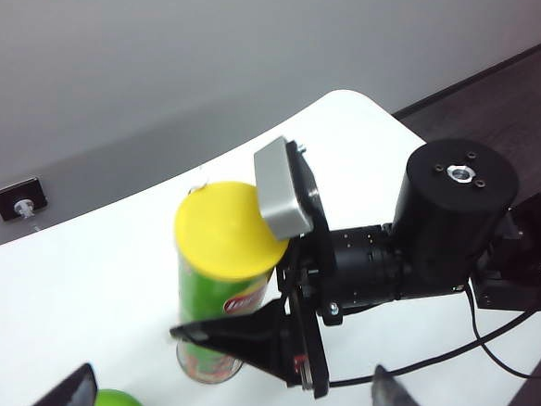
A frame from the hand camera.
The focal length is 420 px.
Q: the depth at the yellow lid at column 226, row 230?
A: about 24.5cm
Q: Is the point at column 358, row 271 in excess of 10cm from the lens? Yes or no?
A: yes
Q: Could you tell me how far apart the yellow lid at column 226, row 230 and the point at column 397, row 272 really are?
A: about 11.3cm
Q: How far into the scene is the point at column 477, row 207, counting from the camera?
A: about 21.8cm
